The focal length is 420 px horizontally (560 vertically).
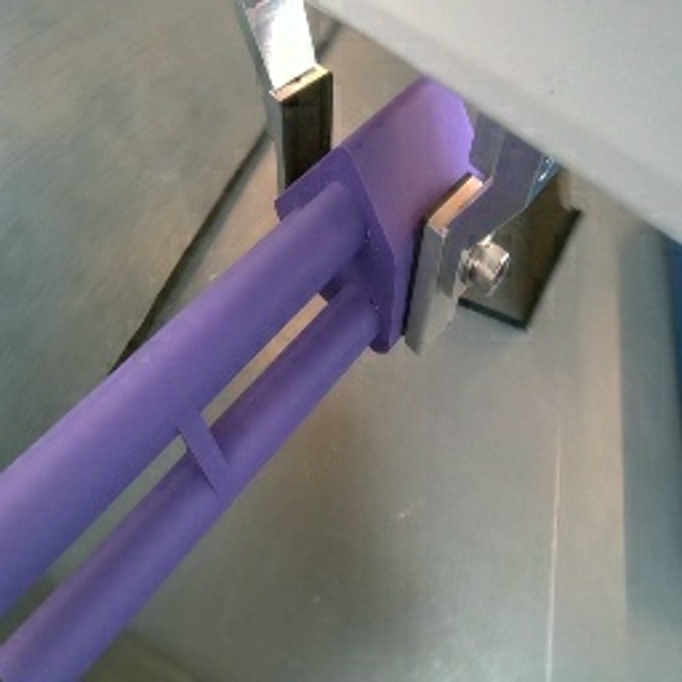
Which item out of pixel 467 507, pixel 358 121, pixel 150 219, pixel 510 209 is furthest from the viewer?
pixel 358 121

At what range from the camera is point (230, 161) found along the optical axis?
31.6 cm

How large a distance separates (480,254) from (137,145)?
239mm

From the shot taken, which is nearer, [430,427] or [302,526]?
[302,526]

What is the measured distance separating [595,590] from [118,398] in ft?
0.73

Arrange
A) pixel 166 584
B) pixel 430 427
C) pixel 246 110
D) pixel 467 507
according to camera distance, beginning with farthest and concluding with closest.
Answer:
pixel 246 110, pixel 430 427, pixel 467 507, pixel 166 584

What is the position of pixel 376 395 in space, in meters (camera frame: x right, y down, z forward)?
(0.026, 0.023, 0.246)

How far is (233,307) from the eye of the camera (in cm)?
10.1

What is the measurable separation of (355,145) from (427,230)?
1.03 inches

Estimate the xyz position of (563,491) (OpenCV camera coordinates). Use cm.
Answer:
(12.4, 6.0, 22.3)

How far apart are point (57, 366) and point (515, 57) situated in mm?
237

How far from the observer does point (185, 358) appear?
94 mm

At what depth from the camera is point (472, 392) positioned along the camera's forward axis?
0.818 feet

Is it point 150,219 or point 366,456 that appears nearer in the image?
point 366,456

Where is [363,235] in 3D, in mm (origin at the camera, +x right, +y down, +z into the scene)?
(9, -23, 119)

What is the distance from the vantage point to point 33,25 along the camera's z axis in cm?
23.6

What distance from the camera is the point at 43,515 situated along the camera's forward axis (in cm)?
8.1

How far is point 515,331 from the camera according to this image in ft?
0.89

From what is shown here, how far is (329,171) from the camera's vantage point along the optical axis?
0.394 ft

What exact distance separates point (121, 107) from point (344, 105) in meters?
0.20

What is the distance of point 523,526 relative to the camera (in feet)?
0.70

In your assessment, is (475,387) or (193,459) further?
(475,387)

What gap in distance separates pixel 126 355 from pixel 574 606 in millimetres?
259
